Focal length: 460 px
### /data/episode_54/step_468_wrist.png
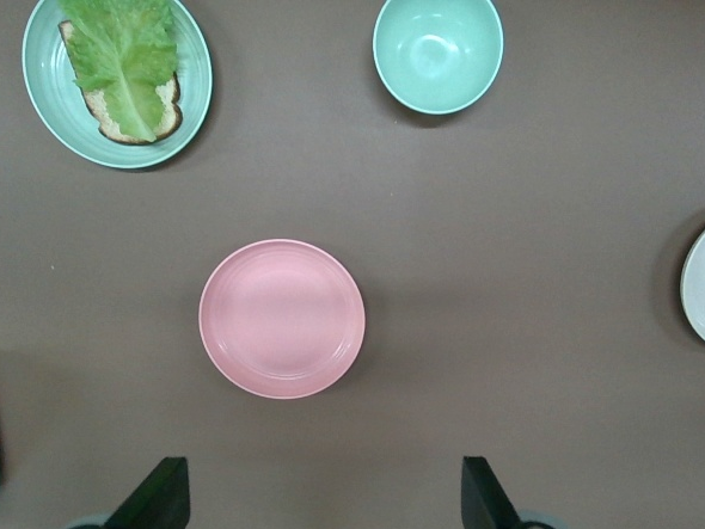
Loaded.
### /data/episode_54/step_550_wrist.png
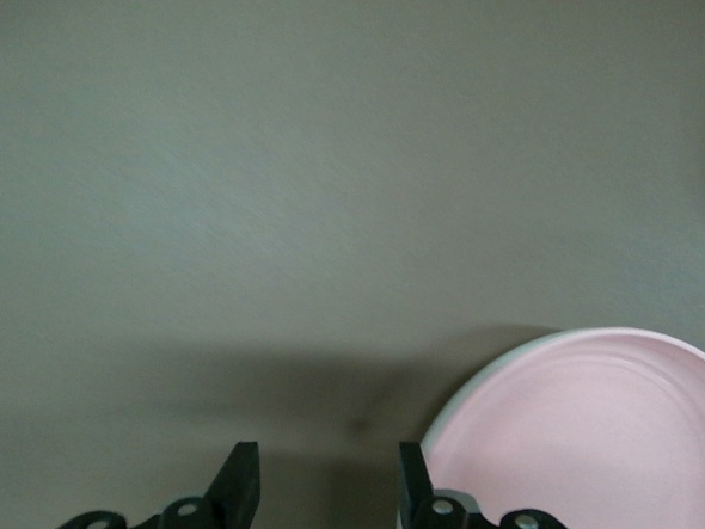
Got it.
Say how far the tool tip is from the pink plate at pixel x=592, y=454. 152 mm.
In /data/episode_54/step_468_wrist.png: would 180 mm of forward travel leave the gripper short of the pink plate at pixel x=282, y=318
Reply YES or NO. YES.
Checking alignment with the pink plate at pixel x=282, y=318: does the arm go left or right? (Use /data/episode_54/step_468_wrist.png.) Left.
